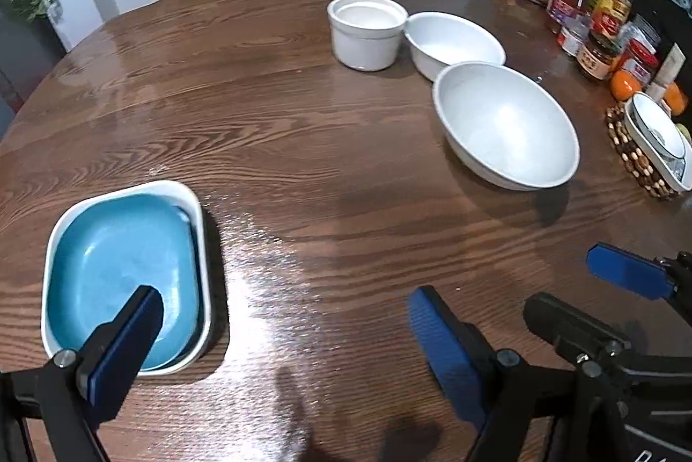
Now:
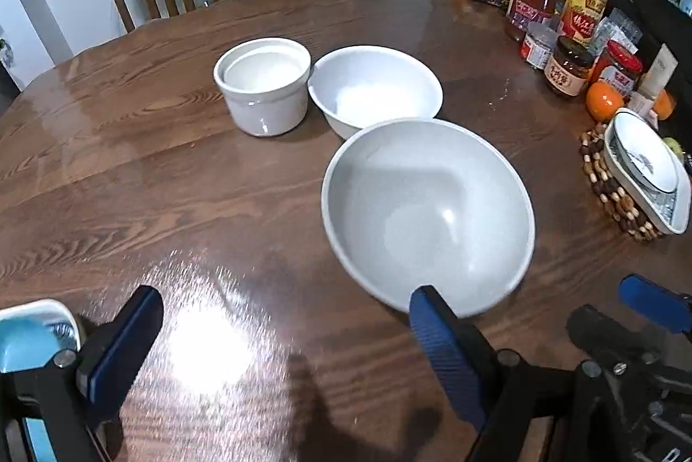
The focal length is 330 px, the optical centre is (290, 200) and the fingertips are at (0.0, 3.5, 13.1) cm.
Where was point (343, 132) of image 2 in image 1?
[429, 73]
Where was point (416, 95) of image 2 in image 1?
[484, 55]
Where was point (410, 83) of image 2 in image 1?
[479, 46]
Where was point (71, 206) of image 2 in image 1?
[172, 114]
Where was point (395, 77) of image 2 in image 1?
[466, 40]
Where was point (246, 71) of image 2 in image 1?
[354, 14]
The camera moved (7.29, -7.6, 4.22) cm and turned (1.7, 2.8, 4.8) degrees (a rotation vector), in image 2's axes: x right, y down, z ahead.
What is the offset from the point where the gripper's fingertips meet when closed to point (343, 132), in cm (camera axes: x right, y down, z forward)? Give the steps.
Same point in image 1: (429, 73)
Lens distortion: too large to triangulate
Depth ≈ 26.4 cm
Right of the camera = (x - centre x) * depth / focal length = (343 - 290) * 26.4 / 330 = 4.2 cm
Down from the camera = (y - centre y) * depth / focal length = (132 - 200) * 26.4 / 330 = -5.4 cm
Offset = (right, down, depth) - fingertips = (4.2, -5.4, 26.4) - (0.0, 3.5, 13.1) = (4.2, -8.9, 13.3) cm
Between the fingers? no
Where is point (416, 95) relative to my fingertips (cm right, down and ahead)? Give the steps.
Same point in image 1: (484, 55)
Lens distortion: too large to triangulate
Depth ≈ 27.5 cm
Right of the camera ≈ 11.5 cm
Down from the camera ≈ -9.5 cm
Offset = (right, down, depth) - fingertips = (11.5, -9.5, 27.5) - (0.0, 3.5, 13.1) = (11.5, -13.0, 14.4) cm
Between the fingers? no
